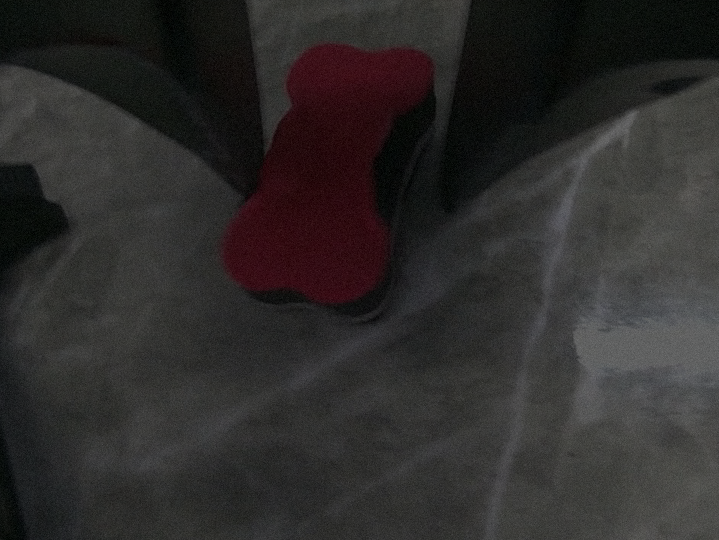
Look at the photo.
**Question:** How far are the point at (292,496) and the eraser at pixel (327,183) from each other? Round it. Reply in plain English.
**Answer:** The estimated distance from the eraser at pixel (327,183) to the point at (292,496) is 7 centimeters.

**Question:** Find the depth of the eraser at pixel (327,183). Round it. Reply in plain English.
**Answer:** The eraser at pixel (327,183) sits 13 centimeters from the camera.

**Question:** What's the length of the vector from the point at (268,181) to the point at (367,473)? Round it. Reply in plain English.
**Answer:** The estimated distance from the point at (367,473) to the point at (268,181) is 7 centimeters.

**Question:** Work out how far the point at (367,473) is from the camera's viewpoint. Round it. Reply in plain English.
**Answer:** The camera sees the point at (367,473) at a depth of 13 centimeters.

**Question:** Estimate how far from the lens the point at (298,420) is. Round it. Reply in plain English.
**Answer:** Along the camera's viewing axis, the point at (298,420) is 14 centimeters out.

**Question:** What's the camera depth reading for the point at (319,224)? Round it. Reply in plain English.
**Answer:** The point at (319,224) has a depth from the camera of 13 centimeters.

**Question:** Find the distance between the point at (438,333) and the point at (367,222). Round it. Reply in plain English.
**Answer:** The straight-line distance between the point at (438,333) and the point at (367,222) is 3 centimeters.

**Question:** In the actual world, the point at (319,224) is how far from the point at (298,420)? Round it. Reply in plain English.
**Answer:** The distance from the point at (319,224) to the point at (298,420) is 5 centimeters.

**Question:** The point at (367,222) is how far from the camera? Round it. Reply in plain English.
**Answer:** The depth of the point at (367,222) is 13 centimeters.

